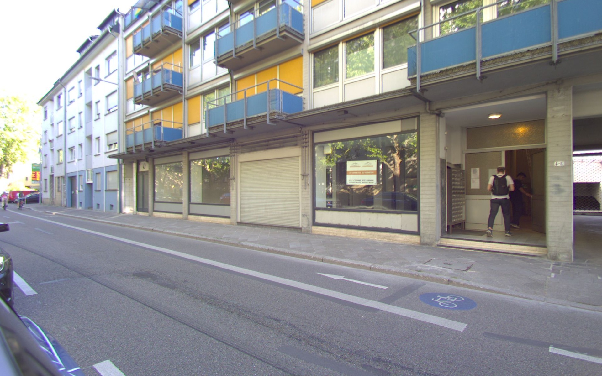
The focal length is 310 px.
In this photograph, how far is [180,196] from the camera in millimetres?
19663

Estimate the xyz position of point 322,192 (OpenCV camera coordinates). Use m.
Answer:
(0.90, 0.18, 10.73)

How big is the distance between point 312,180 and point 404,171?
770 centimetres

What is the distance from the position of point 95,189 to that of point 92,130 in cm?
479

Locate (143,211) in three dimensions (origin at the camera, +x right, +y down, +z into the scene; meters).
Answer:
(-9.40, 1.49, 19.27)

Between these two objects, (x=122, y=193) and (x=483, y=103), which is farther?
(x=122, y=193)

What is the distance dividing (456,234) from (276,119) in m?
5.96

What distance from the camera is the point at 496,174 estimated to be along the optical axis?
7.98m

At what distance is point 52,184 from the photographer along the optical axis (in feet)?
120

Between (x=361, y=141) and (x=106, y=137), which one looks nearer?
(x=361, y=141)

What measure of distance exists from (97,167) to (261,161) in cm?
1919

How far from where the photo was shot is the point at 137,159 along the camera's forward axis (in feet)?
64.7

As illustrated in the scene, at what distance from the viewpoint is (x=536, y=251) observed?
6675mm

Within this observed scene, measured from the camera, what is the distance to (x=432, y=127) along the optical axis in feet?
25.6

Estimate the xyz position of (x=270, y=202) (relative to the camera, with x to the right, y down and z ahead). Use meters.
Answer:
(-0.99, 0.58, 11.81)

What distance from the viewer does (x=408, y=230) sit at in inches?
327

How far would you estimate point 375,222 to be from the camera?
896 cm

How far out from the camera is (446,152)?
8290 mm

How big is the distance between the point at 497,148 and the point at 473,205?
173 cm

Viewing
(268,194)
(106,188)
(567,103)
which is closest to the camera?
(567,103)

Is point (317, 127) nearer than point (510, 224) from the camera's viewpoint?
No

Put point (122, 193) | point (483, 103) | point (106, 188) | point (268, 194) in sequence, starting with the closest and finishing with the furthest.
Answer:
point (483, 103), point (268, 194), point (122, 193), point (106, 188)

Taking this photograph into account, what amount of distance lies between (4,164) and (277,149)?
322 feet
